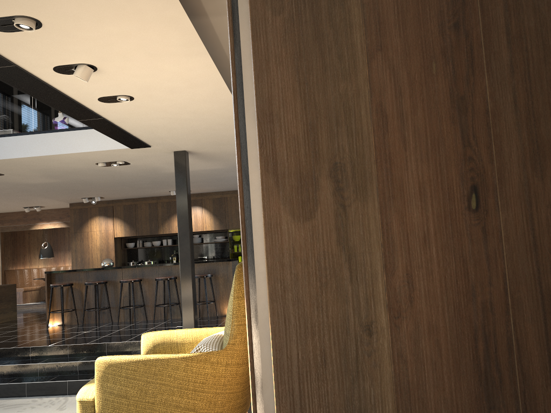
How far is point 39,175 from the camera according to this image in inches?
321

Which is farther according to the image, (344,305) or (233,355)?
(233,355)

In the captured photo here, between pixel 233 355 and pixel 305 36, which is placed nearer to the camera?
pixel 305 36

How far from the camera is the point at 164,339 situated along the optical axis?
2997mm

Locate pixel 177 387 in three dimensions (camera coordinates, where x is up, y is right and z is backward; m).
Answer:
(-0.84, -0.47, -2.29)

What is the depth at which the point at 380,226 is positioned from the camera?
123cm

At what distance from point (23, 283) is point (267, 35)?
14.6 metres

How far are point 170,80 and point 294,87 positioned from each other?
3194mm

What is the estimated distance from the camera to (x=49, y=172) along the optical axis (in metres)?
7.97

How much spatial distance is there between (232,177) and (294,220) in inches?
342

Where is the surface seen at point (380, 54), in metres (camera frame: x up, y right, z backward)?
(0.42, 0.28, -1.26)

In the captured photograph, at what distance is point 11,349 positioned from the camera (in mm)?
6866

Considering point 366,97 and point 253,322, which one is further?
point 253,322

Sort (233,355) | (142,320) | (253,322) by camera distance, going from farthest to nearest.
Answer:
1. (142,320)
2. (233,355)
3. (253,322)

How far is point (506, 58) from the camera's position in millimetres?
1229

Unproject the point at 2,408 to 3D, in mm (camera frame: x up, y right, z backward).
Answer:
(-2373, -3299, -5776)

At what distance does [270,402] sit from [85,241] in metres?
11.9

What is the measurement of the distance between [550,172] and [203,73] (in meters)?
3.37

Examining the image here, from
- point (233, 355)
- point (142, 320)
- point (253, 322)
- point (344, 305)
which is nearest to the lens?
point (344, 305)

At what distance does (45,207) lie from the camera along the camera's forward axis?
12695mm

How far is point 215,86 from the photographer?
4.42m

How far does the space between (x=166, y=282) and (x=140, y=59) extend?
5860 millimetres

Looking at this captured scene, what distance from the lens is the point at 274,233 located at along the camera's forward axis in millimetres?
1249
